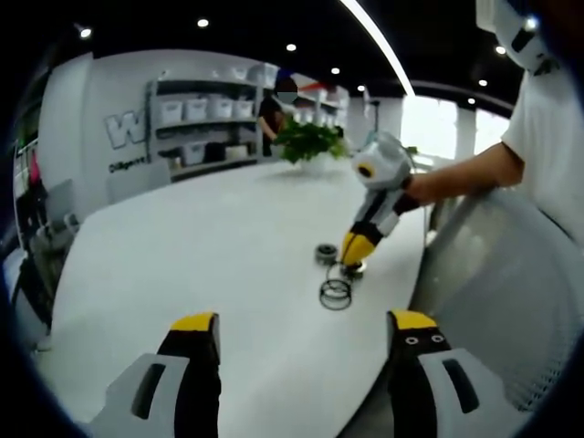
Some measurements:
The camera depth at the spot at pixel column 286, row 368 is 15.8 cm.
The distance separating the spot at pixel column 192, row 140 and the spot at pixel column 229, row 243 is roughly 252.8 cm.
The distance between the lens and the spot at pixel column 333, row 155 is 94.3 cm.
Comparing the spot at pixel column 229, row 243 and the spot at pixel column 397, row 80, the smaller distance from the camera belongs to the spot at pixel column 229, row 243.
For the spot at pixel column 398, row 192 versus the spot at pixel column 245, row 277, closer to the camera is the spot at pixel column 398, row 192.
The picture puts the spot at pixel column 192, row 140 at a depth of 219.3 cm.
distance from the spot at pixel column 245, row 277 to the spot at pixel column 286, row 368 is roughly 16.1 cm
